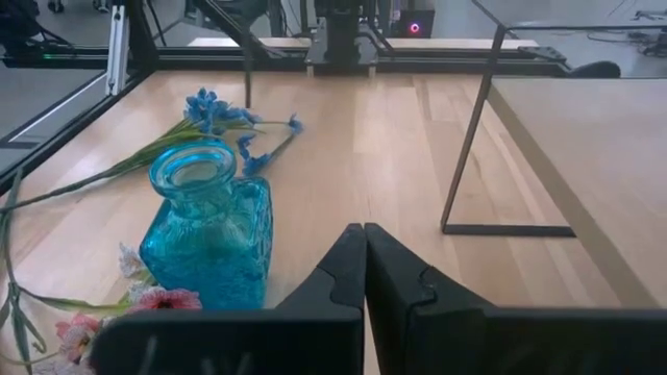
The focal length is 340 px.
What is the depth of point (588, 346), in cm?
3.5
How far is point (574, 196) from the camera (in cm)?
13.1
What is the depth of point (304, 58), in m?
0.58
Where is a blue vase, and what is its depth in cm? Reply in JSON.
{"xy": [204, 250], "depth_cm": 18.4}
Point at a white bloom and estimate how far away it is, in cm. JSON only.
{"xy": [132, 266], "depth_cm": 28.5}
